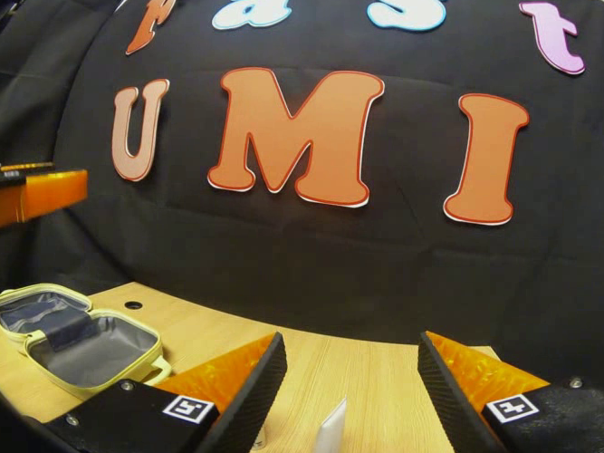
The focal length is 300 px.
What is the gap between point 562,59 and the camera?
344mm

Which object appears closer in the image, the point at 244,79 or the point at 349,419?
the point at 349,419

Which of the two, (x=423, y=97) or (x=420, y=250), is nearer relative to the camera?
(x=423, y=97)

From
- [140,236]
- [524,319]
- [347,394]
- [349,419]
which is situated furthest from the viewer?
[140,236]

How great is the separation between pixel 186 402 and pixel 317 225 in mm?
540

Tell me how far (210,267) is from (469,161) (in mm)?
663

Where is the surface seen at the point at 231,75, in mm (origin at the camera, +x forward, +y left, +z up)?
(568, 177, 385)

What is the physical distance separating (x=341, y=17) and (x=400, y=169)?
41.9cm

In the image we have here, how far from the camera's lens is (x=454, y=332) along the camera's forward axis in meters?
0.598

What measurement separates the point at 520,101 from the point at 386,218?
41.9 cm

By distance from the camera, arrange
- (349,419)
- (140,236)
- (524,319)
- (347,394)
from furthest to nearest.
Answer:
(140,236), (524,319), (347,394), (349,419)

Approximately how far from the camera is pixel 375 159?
0.535 meters

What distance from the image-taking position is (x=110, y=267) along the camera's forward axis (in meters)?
0.842

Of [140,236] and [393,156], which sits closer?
[393,156]

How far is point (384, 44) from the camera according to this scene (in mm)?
470

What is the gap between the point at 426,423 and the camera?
14.33 inches

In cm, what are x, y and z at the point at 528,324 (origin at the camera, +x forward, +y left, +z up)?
(53.1, -56.3, -30.3)

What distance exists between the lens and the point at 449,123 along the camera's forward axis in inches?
18.82

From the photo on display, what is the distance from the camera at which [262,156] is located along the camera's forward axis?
1.940 feet

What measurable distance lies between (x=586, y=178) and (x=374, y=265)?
56.5cm

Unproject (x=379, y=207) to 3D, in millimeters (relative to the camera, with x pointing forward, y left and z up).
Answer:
(559, -154, 41)

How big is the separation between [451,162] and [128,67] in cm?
95.1

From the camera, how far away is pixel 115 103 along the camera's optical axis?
2.200 feet
